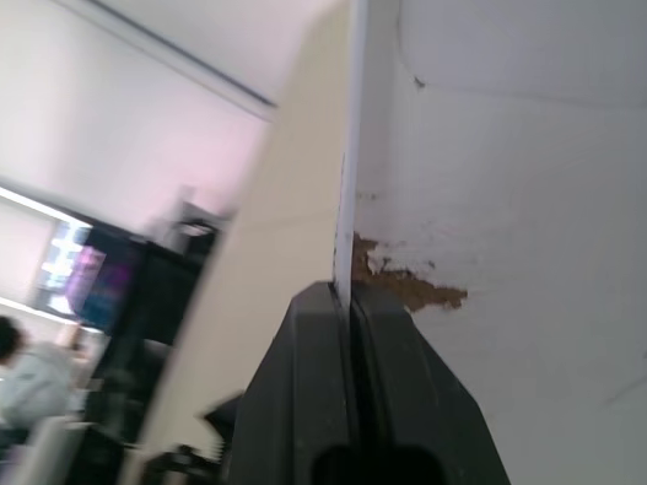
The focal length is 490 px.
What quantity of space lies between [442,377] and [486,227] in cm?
6.1

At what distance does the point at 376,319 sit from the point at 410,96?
6.6cm

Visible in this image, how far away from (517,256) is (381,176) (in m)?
0.039

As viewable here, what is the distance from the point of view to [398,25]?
0.123 metres

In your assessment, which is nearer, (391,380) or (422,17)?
(391,380)

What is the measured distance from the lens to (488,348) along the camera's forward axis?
11.4 cm

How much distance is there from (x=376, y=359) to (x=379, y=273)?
0.153ft

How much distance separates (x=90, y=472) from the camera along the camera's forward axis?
21.8 centimetres

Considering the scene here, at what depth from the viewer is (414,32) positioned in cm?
12.2

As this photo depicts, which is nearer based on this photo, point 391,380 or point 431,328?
point 391,380

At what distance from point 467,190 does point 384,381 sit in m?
0.068

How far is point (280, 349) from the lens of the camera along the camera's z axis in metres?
0.072

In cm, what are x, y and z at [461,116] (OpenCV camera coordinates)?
(3.3, -3.1, 12.1)

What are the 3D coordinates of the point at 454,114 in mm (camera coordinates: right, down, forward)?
(32, -31, 121)

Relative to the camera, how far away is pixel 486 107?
4.84 inches

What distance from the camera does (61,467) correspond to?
0.685 ft

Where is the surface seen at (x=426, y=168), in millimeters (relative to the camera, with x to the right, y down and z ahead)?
(24, -17, 117)

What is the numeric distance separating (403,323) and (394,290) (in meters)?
0.038

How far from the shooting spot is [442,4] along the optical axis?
126 millimetres

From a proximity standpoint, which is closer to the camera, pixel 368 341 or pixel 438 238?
pixel 368 341

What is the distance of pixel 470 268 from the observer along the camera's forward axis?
0.384 feet
